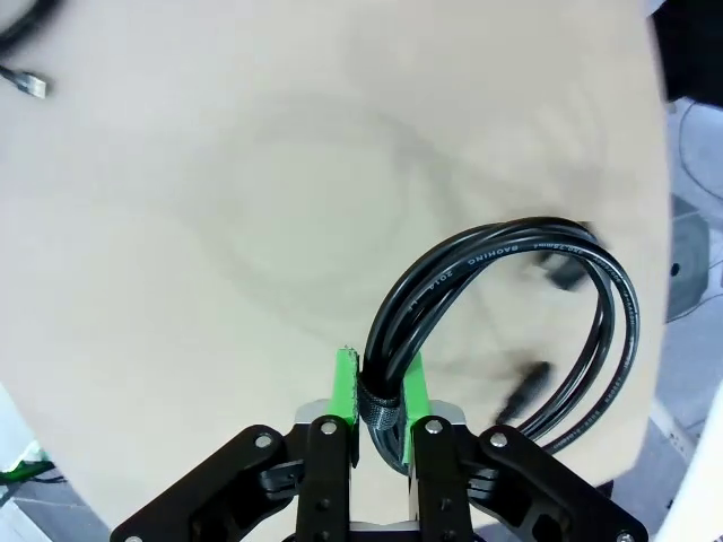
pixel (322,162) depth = 9 inches
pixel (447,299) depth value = 6 inches
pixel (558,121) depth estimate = 8 inches
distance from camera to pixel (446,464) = 4 inches
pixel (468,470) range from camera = 4 inches
